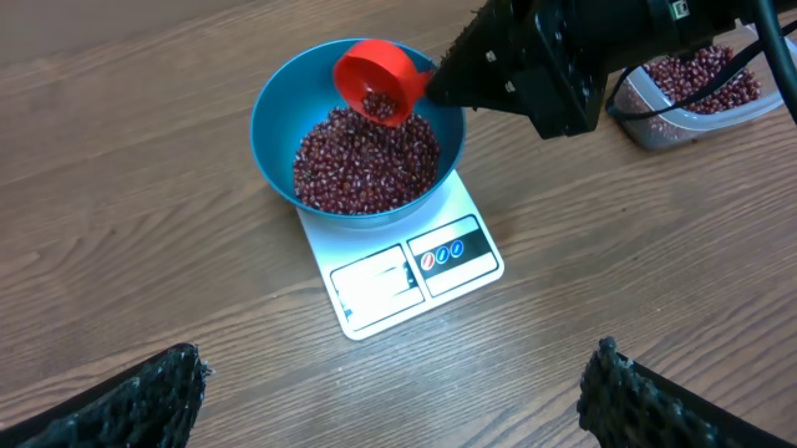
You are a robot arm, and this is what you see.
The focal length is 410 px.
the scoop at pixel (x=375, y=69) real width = 6.0 cm
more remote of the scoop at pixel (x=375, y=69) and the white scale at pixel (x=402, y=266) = The white scale
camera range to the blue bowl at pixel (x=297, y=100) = 35.6 cm
